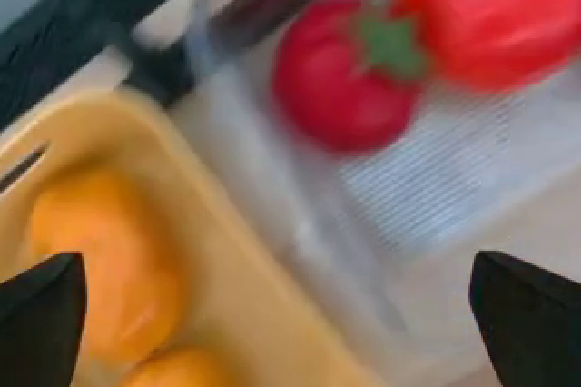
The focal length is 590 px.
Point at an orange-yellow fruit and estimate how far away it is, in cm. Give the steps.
Location: (97, 218)
Edge pixels: (64, 176), (159, 348)
Apparent span = √((159 − 64)² + (348 − 176)²) = 196 px
Physical span ≈ 8.9 cm
Depth = focal length × physical span ÷ apparent span = 590 × 8.9 ÷ 196 = 26.8 cm
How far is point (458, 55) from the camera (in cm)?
23.5
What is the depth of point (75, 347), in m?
0.101
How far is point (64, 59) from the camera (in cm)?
61.3
